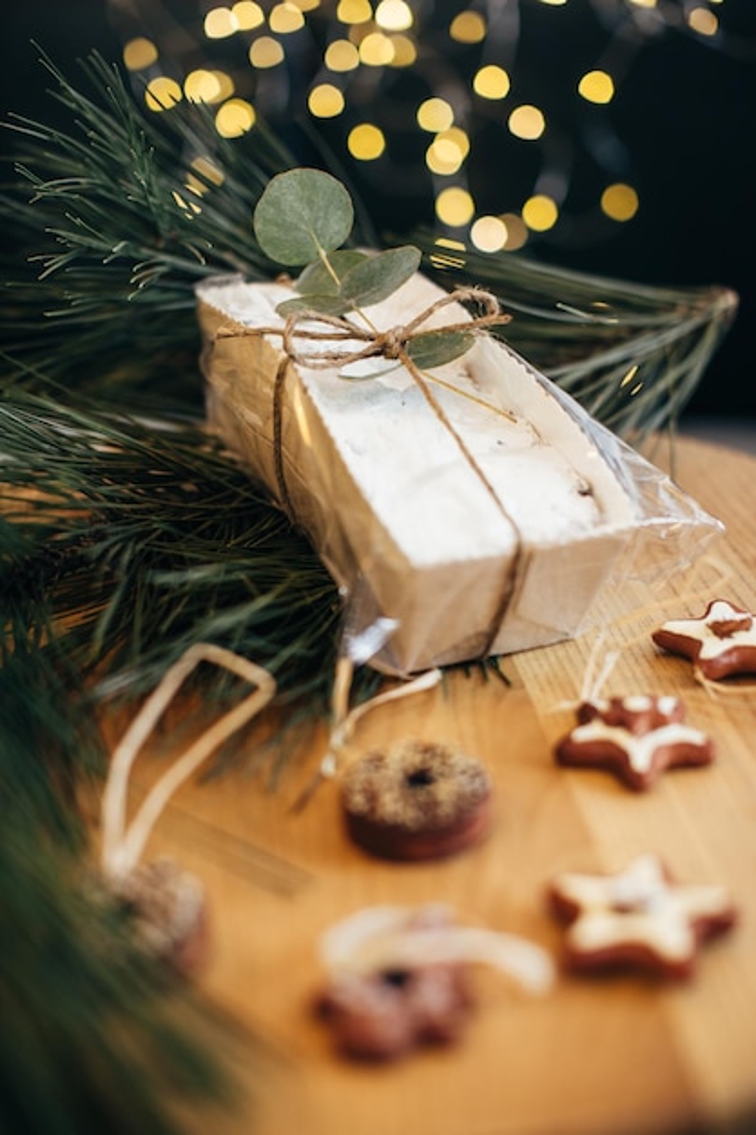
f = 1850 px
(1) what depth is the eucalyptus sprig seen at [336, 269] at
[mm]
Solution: 702 millimeters
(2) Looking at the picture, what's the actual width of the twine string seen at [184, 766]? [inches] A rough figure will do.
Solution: 1 inch
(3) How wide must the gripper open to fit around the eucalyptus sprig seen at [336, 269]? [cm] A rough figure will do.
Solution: 5 centimeters
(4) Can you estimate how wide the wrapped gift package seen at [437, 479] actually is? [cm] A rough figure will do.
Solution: 11 centimeters
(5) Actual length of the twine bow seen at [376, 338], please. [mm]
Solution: 84 millimeters
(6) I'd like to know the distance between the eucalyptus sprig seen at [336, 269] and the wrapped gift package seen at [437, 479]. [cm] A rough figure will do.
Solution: 11 centimeters
